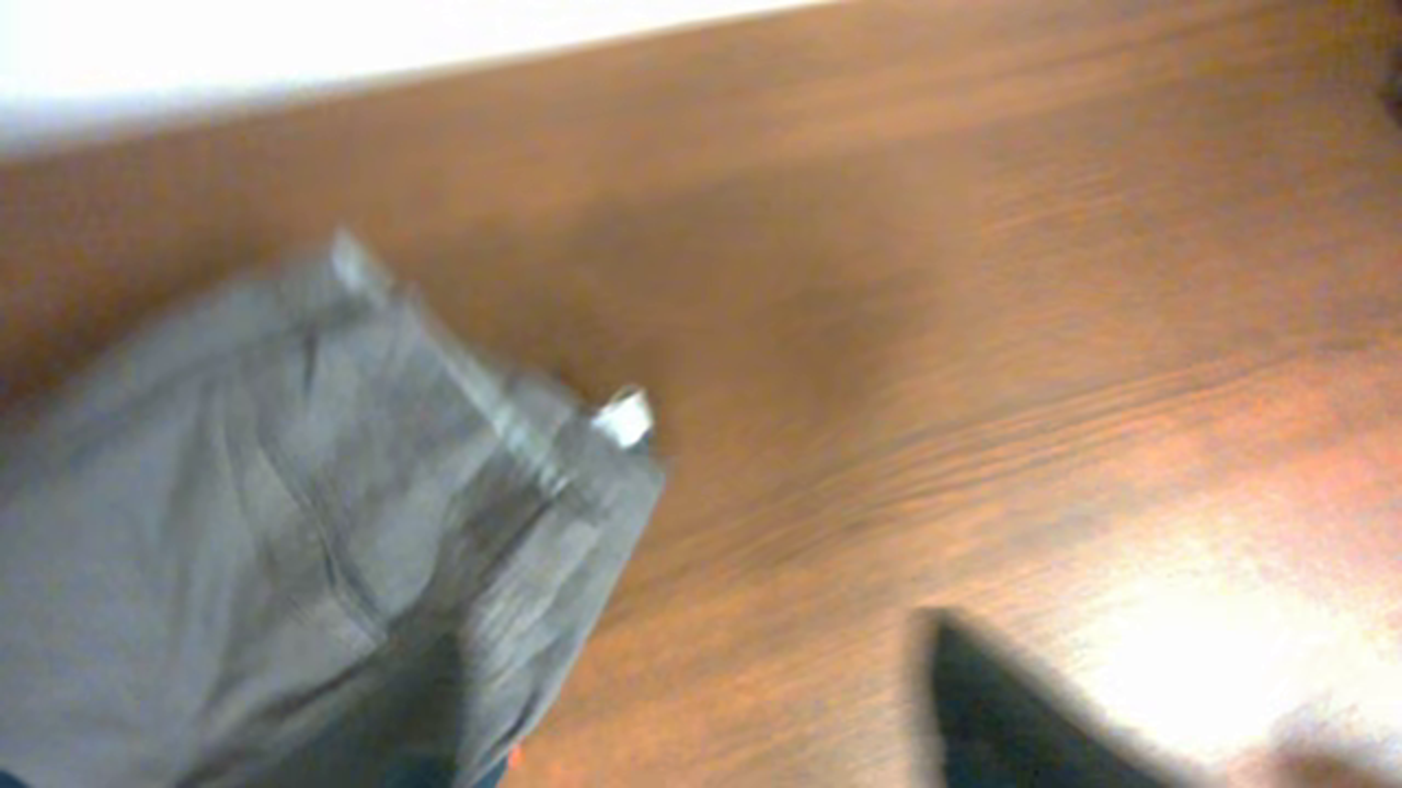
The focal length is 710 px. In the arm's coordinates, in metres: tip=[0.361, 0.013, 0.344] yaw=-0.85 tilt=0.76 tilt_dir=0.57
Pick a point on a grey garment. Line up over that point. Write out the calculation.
Grey garment: at (323, 513)
Where the gripper would land: (620, 619)
Offset right in the image ~ -0.143 m
Offset up in the image ~ 0.047 m
Image right, in the arm's axes = (cos(yaw), sin(yaw)) = (cos(-0.85), sin(-0.85)) = (0.660, -0.751)
Image up, in the arm's axes = (-sin(yaw), cos(yaw)) = (0.751, 0.660)
Move = offset right * image right + offset up * image up = -0.143 * (0.660, -0.751) + 0.047 * (0.751, 0.660) = (-0.059, 0.138) m
Goal = tip + move = (0.361, 0.013) + (-0.059, 0.138) = (0.302, 0.151) m
Length of the move = sqrt((-0.059)**2 + 0.138**2) = 0.150 m
Already lined up (within 0.02 m)? 0.150 >= 0.02, so no
